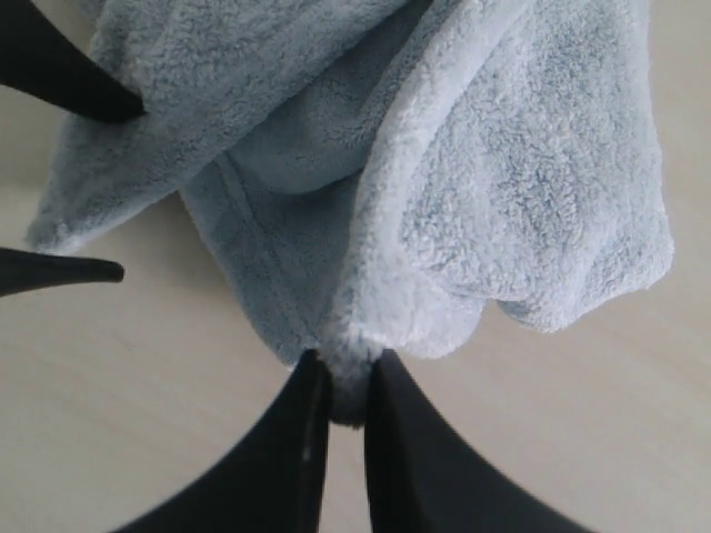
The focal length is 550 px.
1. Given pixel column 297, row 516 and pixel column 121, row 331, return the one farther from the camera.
pixel column 121, row 331
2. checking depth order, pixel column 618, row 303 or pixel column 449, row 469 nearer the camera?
pixel column 449, row 469
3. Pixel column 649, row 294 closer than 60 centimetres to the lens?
yep
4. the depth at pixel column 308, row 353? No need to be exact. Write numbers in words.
eleven centimetres
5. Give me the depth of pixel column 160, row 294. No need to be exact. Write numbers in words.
twenty-three centimetres
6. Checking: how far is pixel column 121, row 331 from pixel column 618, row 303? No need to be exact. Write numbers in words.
twenty-two centimetres
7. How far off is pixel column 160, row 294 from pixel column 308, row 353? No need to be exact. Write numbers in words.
fourteen centimetres
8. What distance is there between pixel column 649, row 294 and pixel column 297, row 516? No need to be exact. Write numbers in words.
twenty-five centimetres
